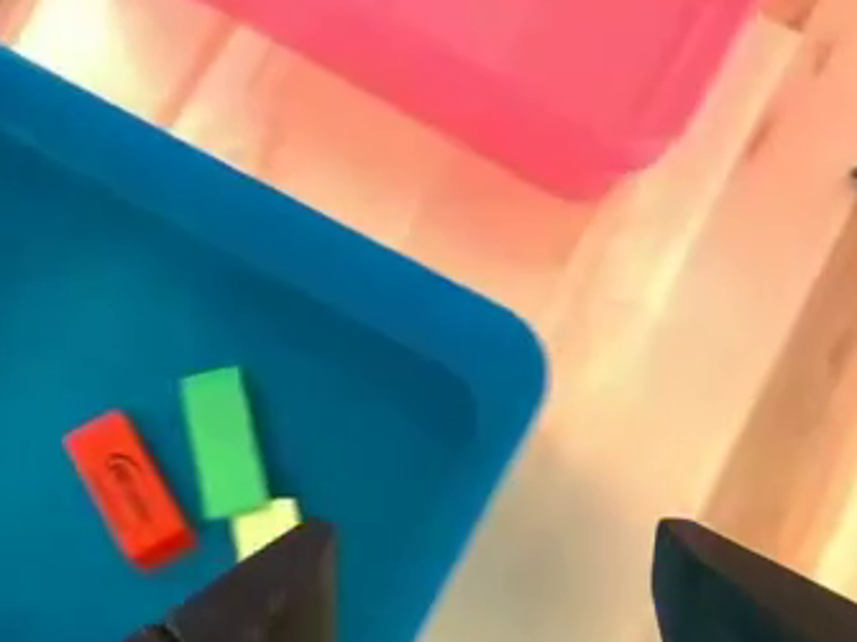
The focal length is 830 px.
[request] Relative to the green eraser at (211, 392), is steering to the left a move away from or toward it?
[reply] toward
[request] Would the green eraser at (211, 392) have to move leftward in the picture to reach its centre?
[reply] no
